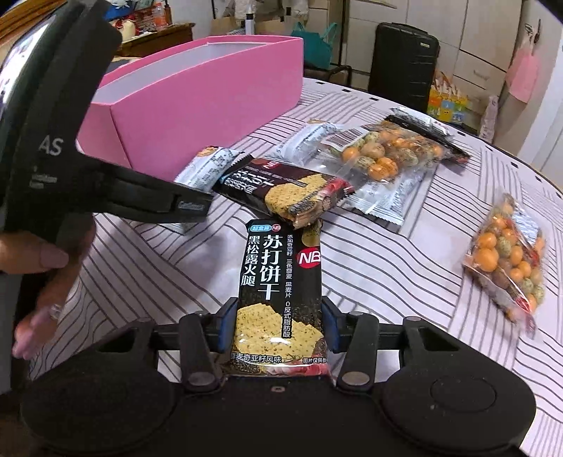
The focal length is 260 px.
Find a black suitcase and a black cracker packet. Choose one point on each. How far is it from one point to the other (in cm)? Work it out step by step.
Black suitcase: at (405, 53), depth ~ 99.1 cm
Black cracker packet: at (278, 330), depth ~ 12.0 cm
Offset across the image ~ 124.6 cm
Depth offset = 99.1 - 12.0 = 87.1 cm
Distance = sqrt(offset across the image**2 + depth offset**2) = sqrt(124.6**2 + 87.1**2) = 152.0 cm
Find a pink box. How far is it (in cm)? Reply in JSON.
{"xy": [184, 99], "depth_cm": 20.0}
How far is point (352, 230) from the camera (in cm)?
19.9
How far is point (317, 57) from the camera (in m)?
1.210
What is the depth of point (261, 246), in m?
0.159
